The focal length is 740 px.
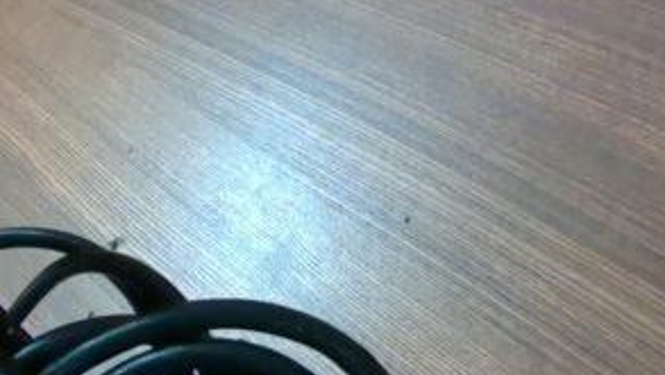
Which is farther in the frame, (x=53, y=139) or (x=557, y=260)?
(x=53, y=139)

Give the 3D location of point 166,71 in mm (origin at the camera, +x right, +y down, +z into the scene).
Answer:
(-109, -75, 476)

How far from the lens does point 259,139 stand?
42.9 centimetres

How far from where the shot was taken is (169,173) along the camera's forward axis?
43.4cm

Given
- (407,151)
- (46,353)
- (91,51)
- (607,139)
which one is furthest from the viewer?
(91,51)

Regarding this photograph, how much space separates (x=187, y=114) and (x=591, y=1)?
0.227 metres

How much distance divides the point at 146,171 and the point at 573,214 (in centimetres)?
23.5

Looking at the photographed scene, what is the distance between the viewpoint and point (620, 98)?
15.10 inches

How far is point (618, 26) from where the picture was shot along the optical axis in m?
0.404

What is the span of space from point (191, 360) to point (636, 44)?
13.06 inches

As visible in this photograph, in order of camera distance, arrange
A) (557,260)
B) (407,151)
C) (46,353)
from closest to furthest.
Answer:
(46,353) < (557,260) < (407,151)

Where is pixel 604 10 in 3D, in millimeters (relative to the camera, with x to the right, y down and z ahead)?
(132, -87, 411)

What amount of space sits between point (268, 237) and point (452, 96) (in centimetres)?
12.1

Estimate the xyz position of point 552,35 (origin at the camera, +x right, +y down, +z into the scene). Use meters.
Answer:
(0.108, -0.076, 0.412)

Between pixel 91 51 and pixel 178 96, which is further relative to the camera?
pixel 91 51

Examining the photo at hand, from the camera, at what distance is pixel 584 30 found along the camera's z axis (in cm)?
40.8

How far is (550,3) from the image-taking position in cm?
42.2

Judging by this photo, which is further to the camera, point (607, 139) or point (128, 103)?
point (128, 103)

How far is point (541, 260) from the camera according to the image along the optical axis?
13.91 inches

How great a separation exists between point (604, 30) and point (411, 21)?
0.098 metres

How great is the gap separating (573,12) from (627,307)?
0.530 feet

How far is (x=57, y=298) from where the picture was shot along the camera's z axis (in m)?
0.409

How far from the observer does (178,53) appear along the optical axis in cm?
48.1
